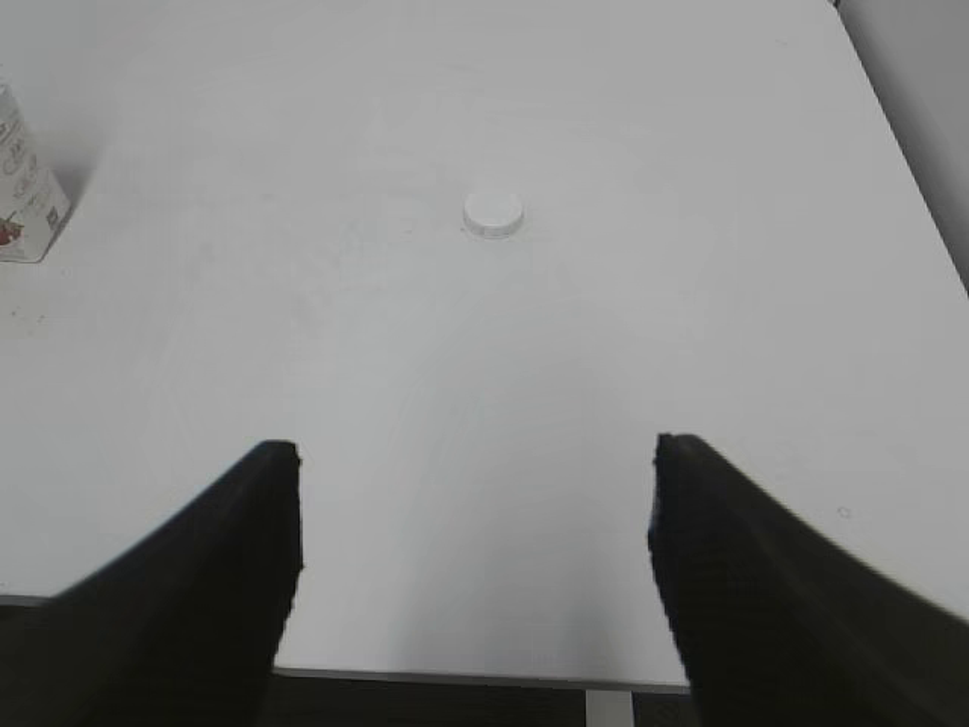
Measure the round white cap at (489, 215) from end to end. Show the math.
Physical size ≈ 3.6 cm
Edges: (465, 215), (523, 215)
Apparent size = 523 - 465 = 58 px
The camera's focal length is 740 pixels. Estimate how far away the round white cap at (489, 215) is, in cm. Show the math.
Depth = focal length × physical size / apparent size = 740 × 3.6 / 58 = 45.9 cm
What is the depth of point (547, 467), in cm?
35.8
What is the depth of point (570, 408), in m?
0.378
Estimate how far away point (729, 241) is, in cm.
45.1
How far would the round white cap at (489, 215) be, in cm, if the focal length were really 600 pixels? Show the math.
Depth = focal length × physical size / apparent size = 600 × 3.6 / 58 = 37.2 cm
